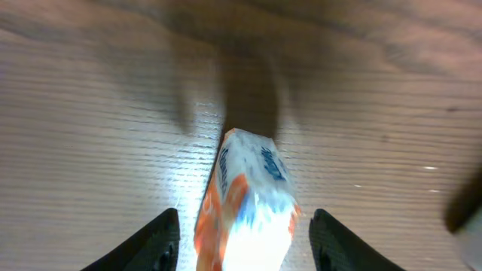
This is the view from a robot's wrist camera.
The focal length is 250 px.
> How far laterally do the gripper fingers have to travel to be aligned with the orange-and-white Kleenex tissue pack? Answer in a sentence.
Relative to the jaws, the side-to-side position of the orange-and-white Kleenex tissue pack is 3 mm right.
